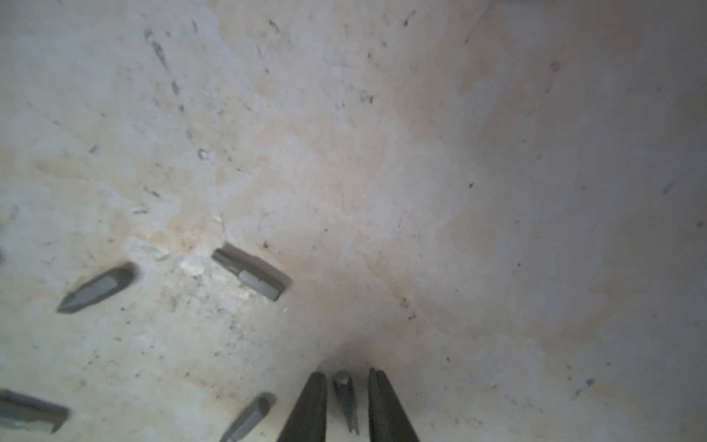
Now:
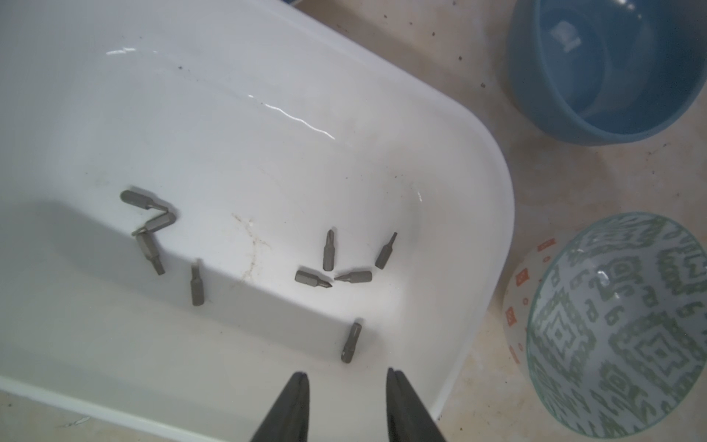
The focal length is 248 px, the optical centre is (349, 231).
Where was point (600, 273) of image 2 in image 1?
out of view
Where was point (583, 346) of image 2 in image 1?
out of view
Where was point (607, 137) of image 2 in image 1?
out of view
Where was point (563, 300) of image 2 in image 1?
out of view
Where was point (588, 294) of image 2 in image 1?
out of view
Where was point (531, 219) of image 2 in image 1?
out of view
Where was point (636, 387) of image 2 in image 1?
out of view
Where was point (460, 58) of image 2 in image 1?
out of view
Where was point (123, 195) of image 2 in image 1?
out of view
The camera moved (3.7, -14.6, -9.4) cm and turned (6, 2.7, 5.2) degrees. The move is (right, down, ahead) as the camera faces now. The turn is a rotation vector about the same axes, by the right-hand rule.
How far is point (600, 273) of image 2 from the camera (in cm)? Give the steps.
Same point in image 1: out of view, so can't triangulate
Depth by eye ~ 17.4 cm
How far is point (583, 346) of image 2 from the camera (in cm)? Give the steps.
Same point in image 1: out of view, so can't triangulate
Depth by eye ~ 17.7 cm
